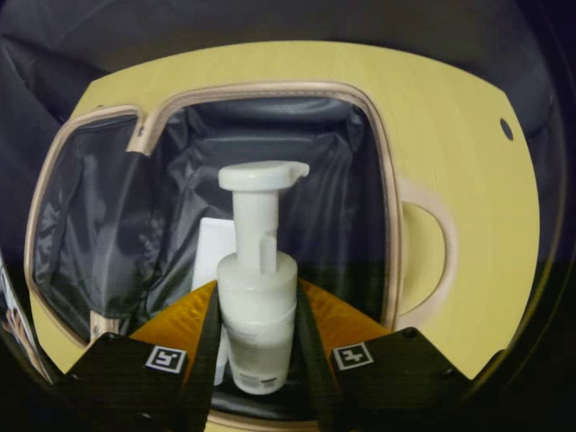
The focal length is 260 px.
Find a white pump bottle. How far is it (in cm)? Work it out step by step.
Location: (258, 268)
Opposite edges: (216, 276), (296, 278)
Size in the image = √((296 - 216)² + (278 - 276)²) = 80 px
Physical size ≈ 3.5 cm
Depth = focal length × physical size / size in the image = 260 × 3.5 / 80 = 11.4 cm
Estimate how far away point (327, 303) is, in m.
0.113
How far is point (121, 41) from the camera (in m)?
0.358
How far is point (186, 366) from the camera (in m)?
0.066
